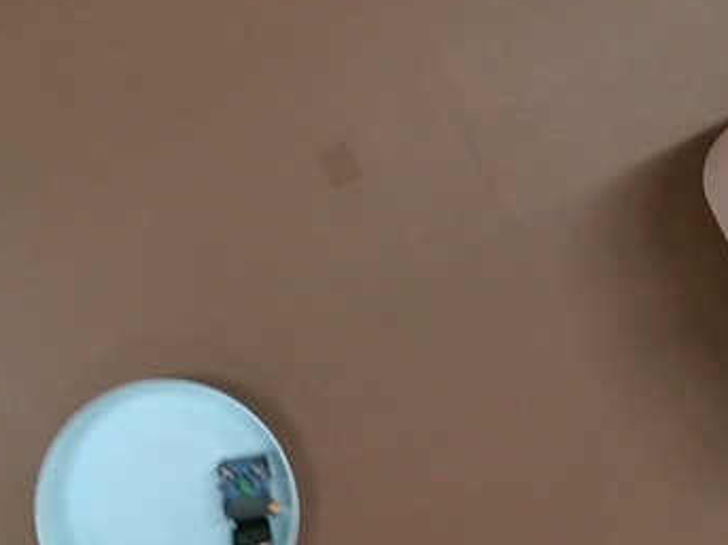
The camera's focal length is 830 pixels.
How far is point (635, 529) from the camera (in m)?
0.592
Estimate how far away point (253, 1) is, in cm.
60.5
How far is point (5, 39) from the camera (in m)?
0.605
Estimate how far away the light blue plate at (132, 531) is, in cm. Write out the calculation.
Actual span: about 18.5 cm
Opposite edges: (37, 513), (298, 513)
Span in pixels = 298 - 37 = 261 px
Depth = focal length * actual span / span in pixels = 830 * 18.5 / 261 = 58.8 cm
